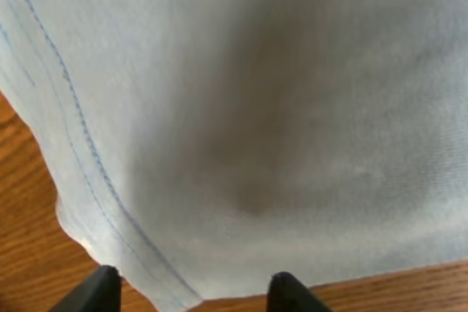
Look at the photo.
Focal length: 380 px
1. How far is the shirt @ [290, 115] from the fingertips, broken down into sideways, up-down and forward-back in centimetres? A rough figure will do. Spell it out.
three centimetres right, then four centimetres up, then three centimetres forward
